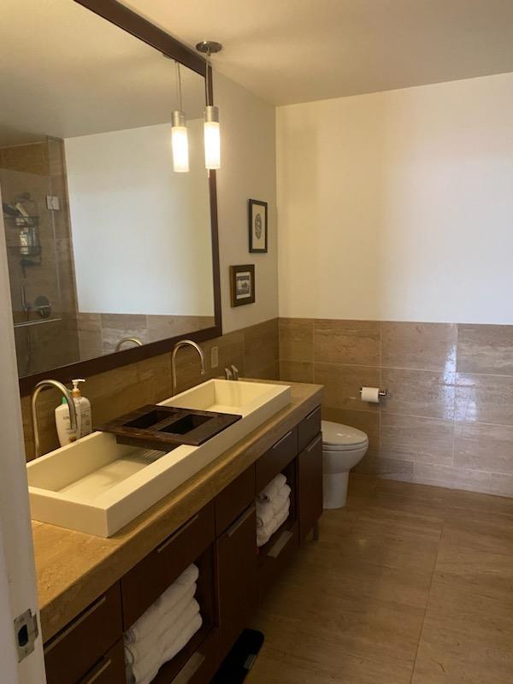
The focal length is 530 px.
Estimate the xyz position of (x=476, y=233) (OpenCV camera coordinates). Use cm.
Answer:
(127, -62, 304)

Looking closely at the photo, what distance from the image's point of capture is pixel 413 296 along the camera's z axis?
127 inches

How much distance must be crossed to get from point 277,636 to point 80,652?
1.17 m

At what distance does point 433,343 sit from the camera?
10.6ft

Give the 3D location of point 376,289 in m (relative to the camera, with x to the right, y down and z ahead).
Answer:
(0.75, -0.33, 3.31)

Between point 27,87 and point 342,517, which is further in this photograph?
point 342,517

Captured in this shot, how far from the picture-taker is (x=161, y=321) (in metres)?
2.43

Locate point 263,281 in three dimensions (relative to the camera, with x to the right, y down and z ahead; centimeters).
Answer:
(5, -38, 337)

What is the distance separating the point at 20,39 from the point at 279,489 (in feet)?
6.30

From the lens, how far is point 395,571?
2.54 meters

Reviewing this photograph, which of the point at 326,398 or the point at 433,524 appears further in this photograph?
the point at 326,398

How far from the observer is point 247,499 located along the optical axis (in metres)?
1.95

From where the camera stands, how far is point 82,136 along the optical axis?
2.01 meters

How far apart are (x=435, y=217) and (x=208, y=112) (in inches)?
59.9

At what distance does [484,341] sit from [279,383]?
1315mm

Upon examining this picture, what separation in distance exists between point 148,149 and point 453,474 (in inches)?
102

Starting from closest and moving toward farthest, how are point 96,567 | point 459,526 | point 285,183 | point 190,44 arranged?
point 96,567, point 190,44, point 459,526, point 285,183

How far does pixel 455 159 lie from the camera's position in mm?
3035

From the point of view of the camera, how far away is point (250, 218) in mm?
3080

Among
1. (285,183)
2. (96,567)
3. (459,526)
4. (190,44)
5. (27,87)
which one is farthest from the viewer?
(285,183)

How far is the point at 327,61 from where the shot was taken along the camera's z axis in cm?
262

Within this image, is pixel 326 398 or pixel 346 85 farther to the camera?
pixel 326 398

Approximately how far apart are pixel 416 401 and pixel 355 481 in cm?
67
